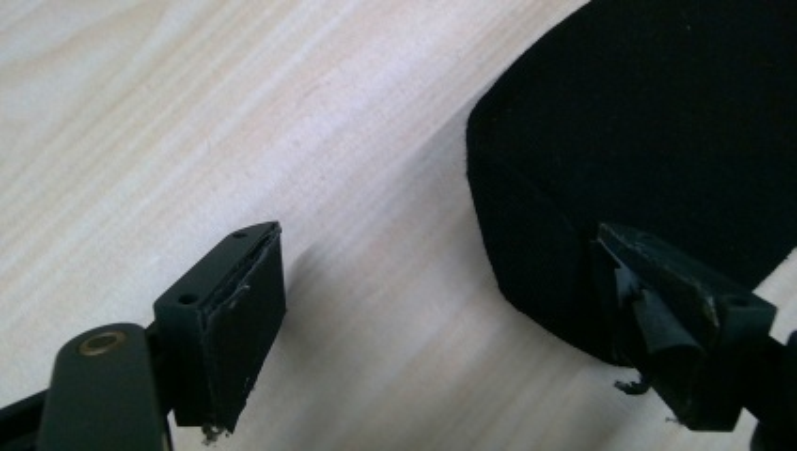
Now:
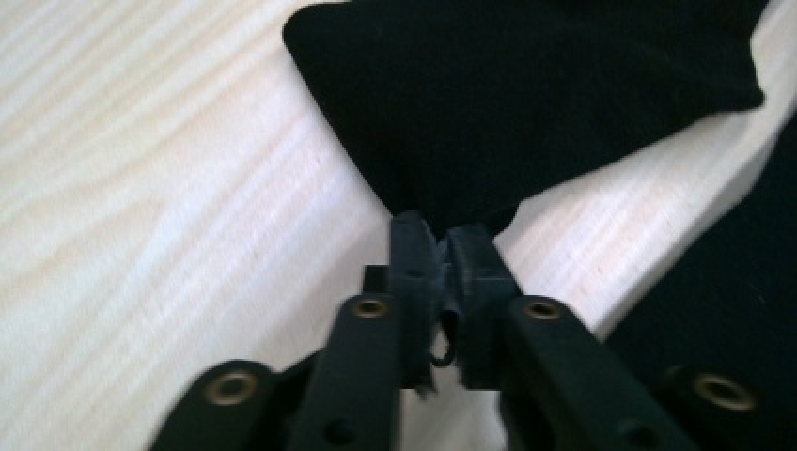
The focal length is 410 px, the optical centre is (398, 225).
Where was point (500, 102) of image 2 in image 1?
out of view
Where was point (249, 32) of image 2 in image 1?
out of view
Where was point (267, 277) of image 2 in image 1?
[257, 65]
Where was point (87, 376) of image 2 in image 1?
[93, 138]
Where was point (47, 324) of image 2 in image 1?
[61, 96]
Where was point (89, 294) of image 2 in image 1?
[98, 74]
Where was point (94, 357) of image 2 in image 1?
[100, 123]
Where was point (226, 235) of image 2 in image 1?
[223, 31]
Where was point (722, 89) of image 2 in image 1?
out of view
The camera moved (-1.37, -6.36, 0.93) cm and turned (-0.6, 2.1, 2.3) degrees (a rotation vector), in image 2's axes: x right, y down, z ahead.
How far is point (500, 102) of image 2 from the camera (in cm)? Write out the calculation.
In image 1: out of view, so can't triangulate
Estimated depth ≈ 10.9 cm
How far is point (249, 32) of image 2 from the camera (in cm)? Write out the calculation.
In image 1: out of view, so can't triangulate
Estimated depth ≈ 13.4 cm
